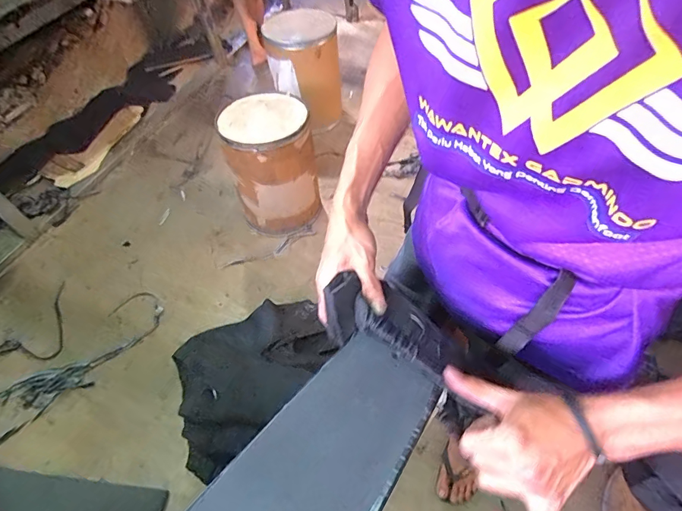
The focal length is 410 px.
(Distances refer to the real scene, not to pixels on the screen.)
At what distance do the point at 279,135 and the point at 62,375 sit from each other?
1.124m

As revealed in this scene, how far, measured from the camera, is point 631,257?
295 mm

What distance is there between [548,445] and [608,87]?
28.7 cm

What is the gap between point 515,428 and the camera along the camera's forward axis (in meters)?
0.348

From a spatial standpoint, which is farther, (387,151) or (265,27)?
(265,27)

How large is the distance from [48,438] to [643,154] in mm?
1618

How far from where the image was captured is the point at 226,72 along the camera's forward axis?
8.087ft

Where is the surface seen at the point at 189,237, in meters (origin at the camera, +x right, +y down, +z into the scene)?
(-0.651, -0.075, 1.738)

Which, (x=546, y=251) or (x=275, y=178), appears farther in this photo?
(x=275, y=178)

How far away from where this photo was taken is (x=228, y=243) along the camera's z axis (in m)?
1.719

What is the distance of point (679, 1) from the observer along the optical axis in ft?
0.533

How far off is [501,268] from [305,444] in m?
0.265

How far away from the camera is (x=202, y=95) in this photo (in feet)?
7.852

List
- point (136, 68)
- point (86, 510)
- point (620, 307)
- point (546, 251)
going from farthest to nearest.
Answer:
point (136, 68) → point (86, 510) → point (620, 307) → point (546, 251)

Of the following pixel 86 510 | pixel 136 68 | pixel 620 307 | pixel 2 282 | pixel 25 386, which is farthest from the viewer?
pixel 136 68

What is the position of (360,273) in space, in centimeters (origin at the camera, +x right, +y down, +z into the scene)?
(2.3, 2.1, 46.4)

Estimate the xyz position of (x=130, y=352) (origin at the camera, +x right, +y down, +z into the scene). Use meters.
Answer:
(-0.747, 0.345, 1.437)

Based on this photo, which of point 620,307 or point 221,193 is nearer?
point 620,307

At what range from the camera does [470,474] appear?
1091mm

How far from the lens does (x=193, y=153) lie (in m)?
2.053

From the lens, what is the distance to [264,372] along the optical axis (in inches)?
45.02

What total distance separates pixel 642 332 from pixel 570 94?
283 mm

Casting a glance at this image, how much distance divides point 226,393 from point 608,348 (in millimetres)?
906
